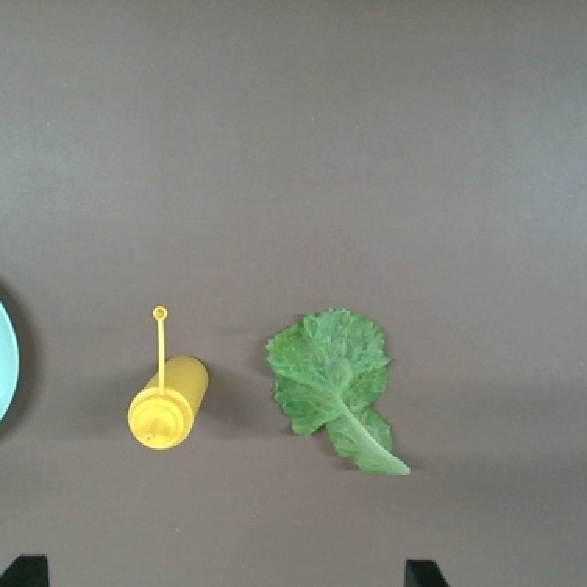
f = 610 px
Operator: From the viewpoint of someone looking back toward the camera, is the green lettuce leaf right of the yellow squeeze bottle @ (163, 412)?
Robot: No.
Operator: Suppose the camera faces due south. Is the yellow squeeze bottle @ (163, 412) on the west or east side of the green lettuce leaf?
Robot: East.
